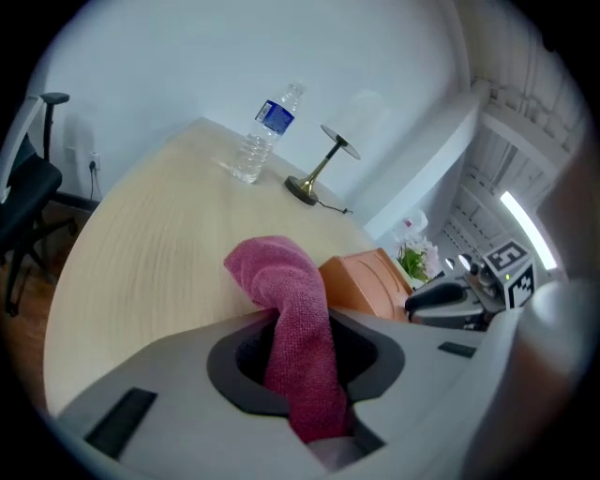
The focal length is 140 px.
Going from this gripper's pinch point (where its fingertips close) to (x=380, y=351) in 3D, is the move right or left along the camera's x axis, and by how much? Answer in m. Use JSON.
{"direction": "right", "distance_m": 0.026}

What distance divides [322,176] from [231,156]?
0.735 meters

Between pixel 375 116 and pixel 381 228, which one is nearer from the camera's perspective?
pixel 375 116

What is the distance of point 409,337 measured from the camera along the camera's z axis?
5.0 cm

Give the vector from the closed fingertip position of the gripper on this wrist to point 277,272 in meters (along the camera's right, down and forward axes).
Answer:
(-0.025, -0.028, -0.011)

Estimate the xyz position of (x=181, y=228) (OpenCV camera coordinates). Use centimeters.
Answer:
(-12.5, -1.0, 12.0)

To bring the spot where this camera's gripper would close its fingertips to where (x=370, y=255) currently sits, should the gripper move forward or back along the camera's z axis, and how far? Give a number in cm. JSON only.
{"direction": "forward", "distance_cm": 12.5}

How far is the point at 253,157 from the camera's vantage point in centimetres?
24.9

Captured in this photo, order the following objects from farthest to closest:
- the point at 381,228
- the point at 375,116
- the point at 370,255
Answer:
the point at 381,228 → the point at 375,116 → the point at 370,255

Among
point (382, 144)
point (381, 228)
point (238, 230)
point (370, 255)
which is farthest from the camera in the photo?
point (381, 228)

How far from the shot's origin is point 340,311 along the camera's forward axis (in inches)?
3.59

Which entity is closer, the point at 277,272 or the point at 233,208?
the point at 277,272

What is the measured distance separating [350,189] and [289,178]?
0.875 meters

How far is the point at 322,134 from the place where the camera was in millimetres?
719

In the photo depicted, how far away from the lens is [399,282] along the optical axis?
0.778 feet

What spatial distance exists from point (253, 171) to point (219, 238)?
0.617 ft

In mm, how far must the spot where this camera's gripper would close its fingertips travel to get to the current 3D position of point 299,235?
173

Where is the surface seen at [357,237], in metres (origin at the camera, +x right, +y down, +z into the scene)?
(0.236, 0.000, 0.578)

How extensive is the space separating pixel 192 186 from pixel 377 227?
149.5 cm

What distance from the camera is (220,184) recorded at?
215 millimetres

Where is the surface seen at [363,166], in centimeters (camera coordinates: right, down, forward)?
(48.4, -56.7, 100.1)

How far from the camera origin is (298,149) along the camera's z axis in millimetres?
739

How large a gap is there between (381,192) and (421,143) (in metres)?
0.600

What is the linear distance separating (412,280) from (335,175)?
0.852 metres

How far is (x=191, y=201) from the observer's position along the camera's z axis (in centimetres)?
15.1

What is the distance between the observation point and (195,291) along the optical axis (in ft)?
0.312
